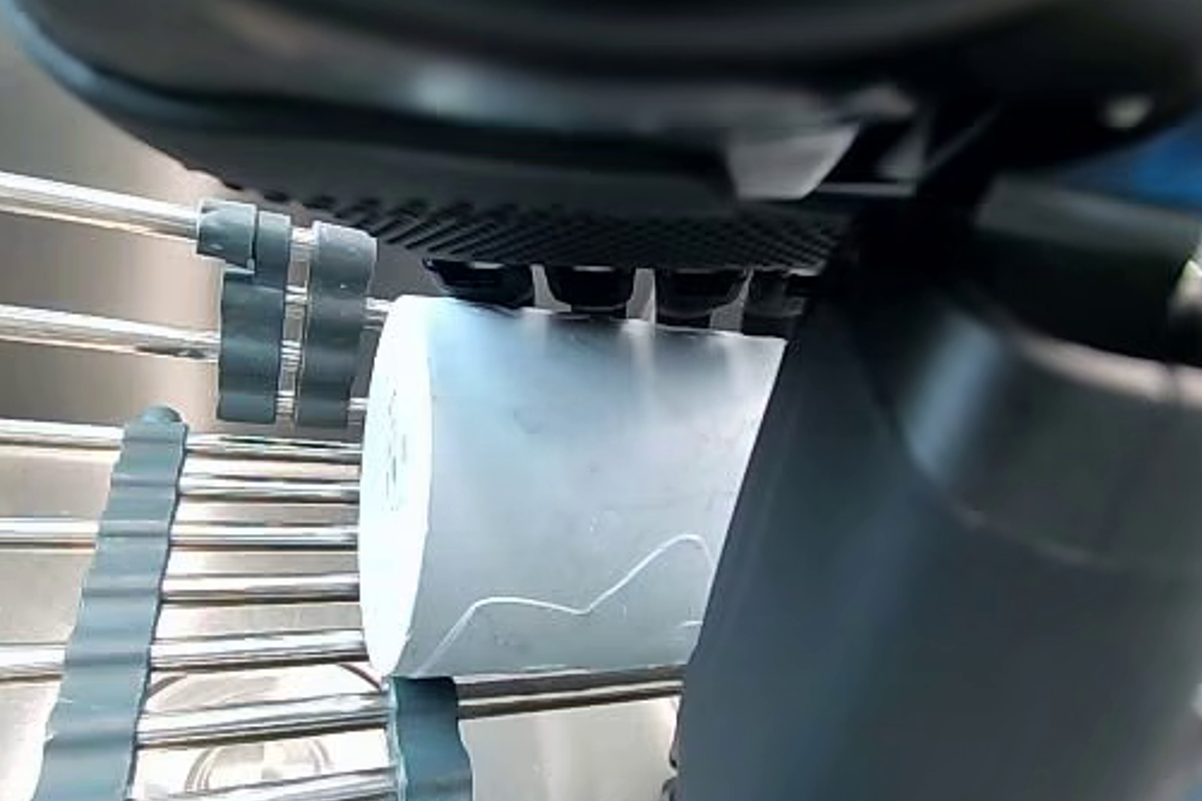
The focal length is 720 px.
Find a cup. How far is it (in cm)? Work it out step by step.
Position in the image: (545, 516)
Edges: (539, 674), (580, 324)
Size in pixels = sqrt((580 - 539)^2 + (674 - 324)^2) = 352 px
Physical size ≈ 4.7 cm
Distance from the camera = focal length * physical size / size in pixels = 720 * 4.7 / 352 = 9.6 cm
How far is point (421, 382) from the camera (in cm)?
8.9
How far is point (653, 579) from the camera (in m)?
0.094
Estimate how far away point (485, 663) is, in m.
0.094
